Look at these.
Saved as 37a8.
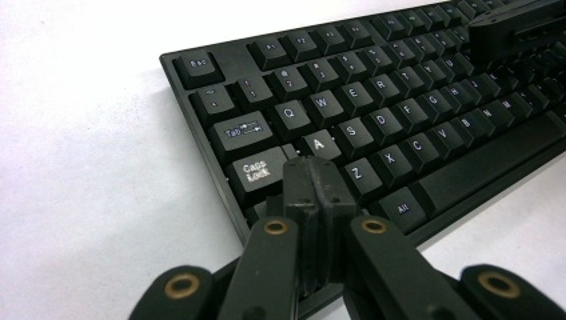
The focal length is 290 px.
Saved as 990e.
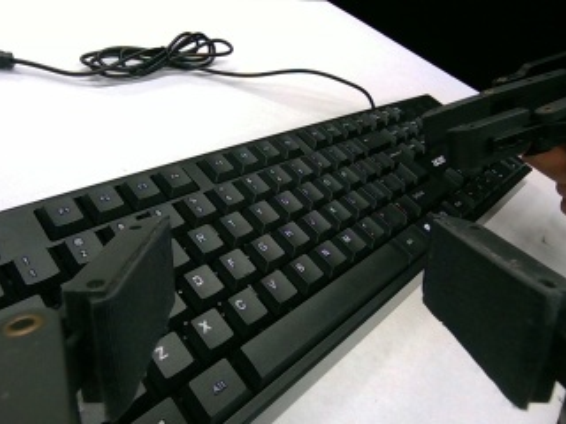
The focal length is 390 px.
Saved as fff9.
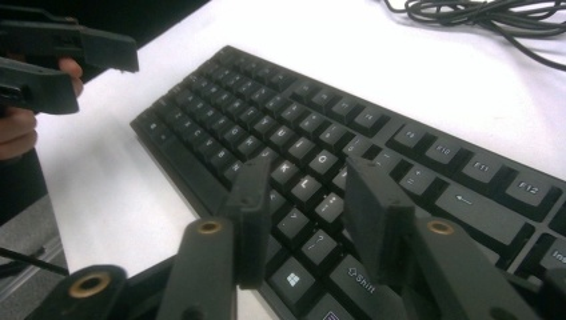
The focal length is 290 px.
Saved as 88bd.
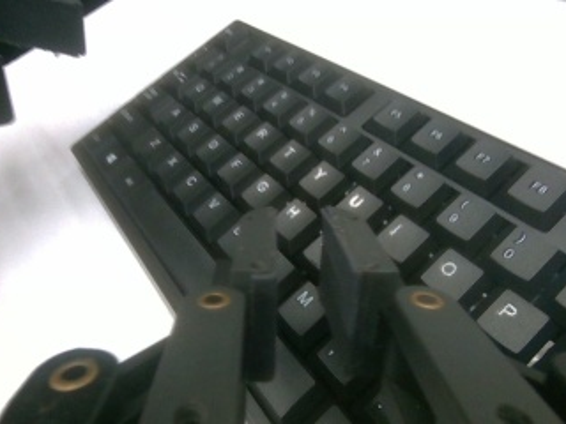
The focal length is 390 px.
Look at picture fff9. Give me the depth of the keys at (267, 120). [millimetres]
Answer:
205 millimeters.
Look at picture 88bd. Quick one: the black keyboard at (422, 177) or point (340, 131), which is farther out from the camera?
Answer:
Point (340, 131).
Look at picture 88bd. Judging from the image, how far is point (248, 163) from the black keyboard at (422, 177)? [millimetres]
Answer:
69 millimeters.
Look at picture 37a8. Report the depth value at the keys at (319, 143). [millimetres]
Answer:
126 millimeters.
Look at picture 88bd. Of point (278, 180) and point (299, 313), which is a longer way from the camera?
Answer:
Point (278, 180).
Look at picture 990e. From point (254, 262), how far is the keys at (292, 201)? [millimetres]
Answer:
48 millimeters.
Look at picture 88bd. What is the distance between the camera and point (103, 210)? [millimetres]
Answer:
198 millimeters.
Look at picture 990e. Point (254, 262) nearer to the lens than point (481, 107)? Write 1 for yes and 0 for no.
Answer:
1
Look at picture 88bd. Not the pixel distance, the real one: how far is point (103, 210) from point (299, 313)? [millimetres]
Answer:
130 millimeters.
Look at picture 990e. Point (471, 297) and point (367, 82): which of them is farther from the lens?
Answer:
Point (367, 82).
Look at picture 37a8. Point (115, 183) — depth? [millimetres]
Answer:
121 millimeters.
